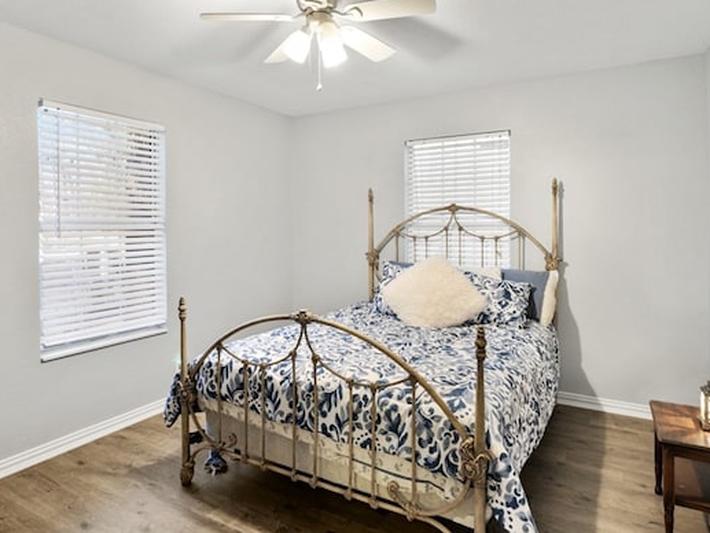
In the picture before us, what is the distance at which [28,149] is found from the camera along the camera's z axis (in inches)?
104

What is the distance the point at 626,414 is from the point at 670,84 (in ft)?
7.52

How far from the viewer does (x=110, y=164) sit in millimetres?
3108

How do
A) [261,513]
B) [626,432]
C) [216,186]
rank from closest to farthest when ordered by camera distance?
[261,513] < [626,432] < [216,186]

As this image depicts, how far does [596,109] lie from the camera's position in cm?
350

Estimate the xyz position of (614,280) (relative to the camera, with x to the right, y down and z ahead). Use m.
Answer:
(1.85, 0.10, 3.50)

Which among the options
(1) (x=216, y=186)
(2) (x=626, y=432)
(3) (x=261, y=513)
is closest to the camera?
(3) (x=261, y=513)

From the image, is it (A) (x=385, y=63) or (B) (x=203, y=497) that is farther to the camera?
(A) (x=385, y=63)

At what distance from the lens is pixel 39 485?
2447mm

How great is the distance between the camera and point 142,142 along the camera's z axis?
333cm

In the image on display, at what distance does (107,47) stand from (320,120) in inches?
83.0

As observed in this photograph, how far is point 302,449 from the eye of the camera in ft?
7.10

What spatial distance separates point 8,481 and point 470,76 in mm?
3880

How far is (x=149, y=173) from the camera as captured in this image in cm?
338

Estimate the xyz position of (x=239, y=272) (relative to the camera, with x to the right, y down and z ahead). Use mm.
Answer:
(-1024, 54, 4187)

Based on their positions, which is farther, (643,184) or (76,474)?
(643,184)

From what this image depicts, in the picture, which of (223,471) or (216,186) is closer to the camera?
(223,471)

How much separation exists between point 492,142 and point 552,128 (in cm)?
45

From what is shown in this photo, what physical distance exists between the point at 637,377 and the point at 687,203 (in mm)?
1234

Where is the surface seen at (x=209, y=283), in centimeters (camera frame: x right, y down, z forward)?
(-120, 14, 388)

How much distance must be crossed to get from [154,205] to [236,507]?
2167 millimetres

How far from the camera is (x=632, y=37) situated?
2926mm

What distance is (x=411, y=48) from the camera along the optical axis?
302 centimetres
